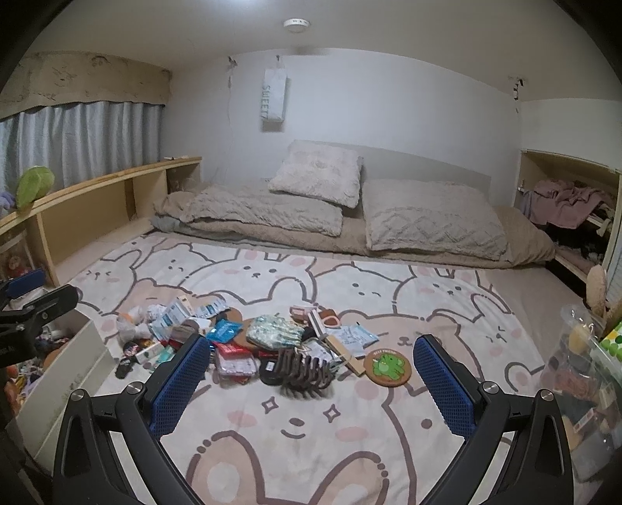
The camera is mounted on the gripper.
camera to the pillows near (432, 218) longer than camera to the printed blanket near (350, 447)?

yes

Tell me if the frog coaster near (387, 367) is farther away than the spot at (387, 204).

no

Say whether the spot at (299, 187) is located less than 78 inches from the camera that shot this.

yes

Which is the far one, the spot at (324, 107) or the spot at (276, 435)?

the spot at (324, 107)

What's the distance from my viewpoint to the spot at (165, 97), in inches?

roughly 39.4 inches

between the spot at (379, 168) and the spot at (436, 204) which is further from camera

the spot at (379, 168)

